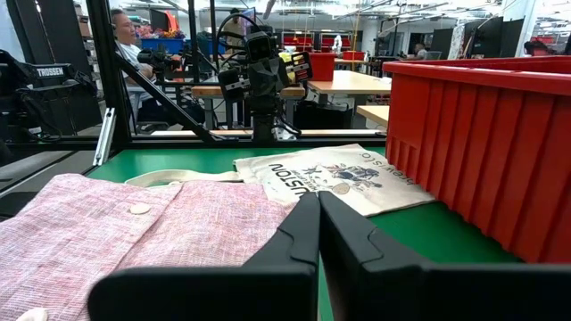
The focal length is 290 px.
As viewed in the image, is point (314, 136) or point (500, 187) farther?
point (314, 136)

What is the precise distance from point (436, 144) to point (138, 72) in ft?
2.133

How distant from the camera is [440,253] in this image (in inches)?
14.30

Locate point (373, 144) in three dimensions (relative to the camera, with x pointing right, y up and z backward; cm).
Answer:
(23.9, 4.5, -79.3)

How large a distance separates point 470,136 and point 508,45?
3.953 meters

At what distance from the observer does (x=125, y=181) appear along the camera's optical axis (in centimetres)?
54.3

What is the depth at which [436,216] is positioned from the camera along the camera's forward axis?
17.70 inches

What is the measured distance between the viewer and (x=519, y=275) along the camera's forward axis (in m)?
0.036

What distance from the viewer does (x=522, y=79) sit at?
0.296m

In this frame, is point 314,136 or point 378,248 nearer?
point 378,248

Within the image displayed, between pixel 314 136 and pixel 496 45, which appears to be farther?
pixel 496 45

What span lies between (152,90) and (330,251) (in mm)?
716

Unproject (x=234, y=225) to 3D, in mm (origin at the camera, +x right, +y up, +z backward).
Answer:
(-35, -43, -197)

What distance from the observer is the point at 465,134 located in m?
0.396

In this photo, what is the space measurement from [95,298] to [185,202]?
200 millimetres

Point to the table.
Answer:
[357, 84]

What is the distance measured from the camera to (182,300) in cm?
3.6

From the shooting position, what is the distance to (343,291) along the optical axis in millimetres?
75
